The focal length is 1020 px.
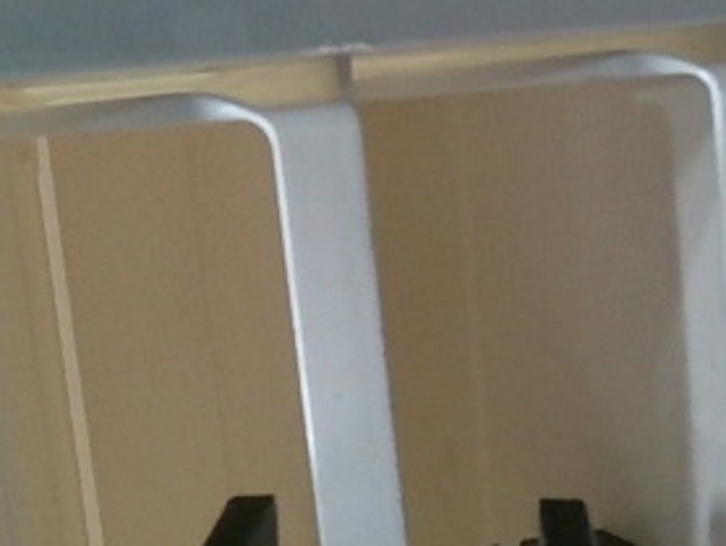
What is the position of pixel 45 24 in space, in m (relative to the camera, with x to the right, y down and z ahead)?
(-0.036, -0.029, 0.118)

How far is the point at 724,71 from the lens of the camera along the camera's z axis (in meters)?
0.146

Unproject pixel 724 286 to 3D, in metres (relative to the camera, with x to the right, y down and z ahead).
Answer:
(0.057, 0.002, 0.154)

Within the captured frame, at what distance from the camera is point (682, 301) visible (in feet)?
0.578

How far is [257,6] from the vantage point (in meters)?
0.123

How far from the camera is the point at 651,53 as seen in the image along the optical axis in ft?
0.468

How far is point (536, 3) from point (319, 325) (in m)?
0.052

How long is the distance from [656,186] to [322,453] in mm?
78

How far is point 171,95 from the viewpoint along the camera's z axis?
0.134m

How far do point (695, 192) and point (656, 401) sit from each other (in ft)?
0.175

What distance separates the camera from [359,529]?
5.70 inches

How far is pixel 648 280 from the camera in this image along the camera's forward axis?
18.8cm

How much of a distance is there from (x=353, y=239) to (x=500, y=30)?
3.4cm

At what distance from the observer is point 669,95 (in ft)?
0.525

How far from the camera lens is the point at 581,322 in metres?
0.222

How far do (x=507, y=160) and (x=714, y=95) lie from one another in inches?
3.96

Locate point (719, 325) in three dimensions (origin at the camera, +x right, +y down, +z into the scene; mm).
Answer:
(57, 8, 157)
